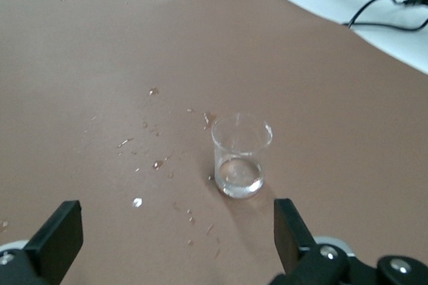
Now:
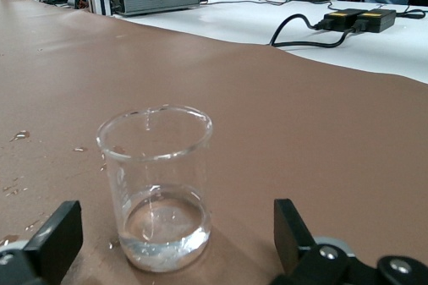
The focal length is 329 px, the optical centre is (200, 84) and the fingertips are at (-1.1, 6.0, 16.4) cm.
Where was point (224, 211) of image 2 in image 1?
[273, 172]
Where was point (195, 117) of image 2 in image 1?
[265, 129]
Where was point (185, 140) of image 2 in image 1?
[257, 142]
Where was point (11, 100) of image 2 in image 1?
[142, 56]
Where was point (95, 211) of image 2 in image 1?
[201, 155]
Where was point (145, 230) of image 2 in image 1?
[227, 176]
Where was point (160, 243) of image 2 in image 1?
[235, 185]
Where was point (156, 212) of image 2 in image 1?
[235, 166]
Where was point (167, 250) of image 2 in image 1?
[238, 189]
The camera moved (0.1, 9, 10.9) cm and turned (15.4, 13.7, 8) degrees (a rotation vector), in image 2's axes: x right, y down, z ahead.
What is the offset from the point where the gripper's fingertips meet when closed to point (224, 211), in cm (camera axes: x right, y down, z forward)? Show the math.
In image 1: (273, 172)
Lens distortion: small
With the camera's turn undone = (273, 172) rotated by (-15.4, -13.7, -8) degrees = (216, 265)
Shift in y = 265 - 211 = 54 px
Pixels from centre = 265 - 84 = 181 px
Depth = (focal length * move down - pixels from centre * move ahead) / shift = (329 * 9 - 181 * 10.9) / 54 = (2961 - 1972.9) / 54 = 988.1 / 54 = 18.3 cm
Right of the camera = (x - centre x) * depth / focal length = (224 - 200) * 18.3 / 329 = 1.3 cm
Down from the camera = (y - centre y) * depth / focal length = (211 - 84) * 18.3 / 329 = 7.1 cm
From the fingertips = (right, down, depth) - fingertips = (1.3, 7.1, 18.3) - (-1.1, 6.0, 16.4) = (2.4, 1.1, 1.9) cm
Between the fingers? no
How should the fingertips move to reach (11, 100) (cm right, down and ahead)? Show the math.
In image 1: (142, 56)
Lens distortion: small
With the camera's turn undone = (142, 56) rotated by (-15.4, -13.7, -8) degrees = (56, 162)
Shift in y = 162 - 100 = 62 px
Pixels from centre = 162 - 84 = 78 px
Depth = (focal length * move down - pixels from centre * move ahead) / shift = (329 * 9 - 78 * 10.9) / 62 = (2961 - 850.2) / 62 = 2110.8 / 62 = 34.0 cm
Right of the camera ≈ -19.8 cm
Down from the camera ≈ 1.7 cm
From the fingertips = (right, down, depth) - fingertips = (-19.8, 1.7, 34.0) - (-1.1, 6.0, 16.4) = (-18.7, -4.3, 17.6) cm
Between the fingers? no
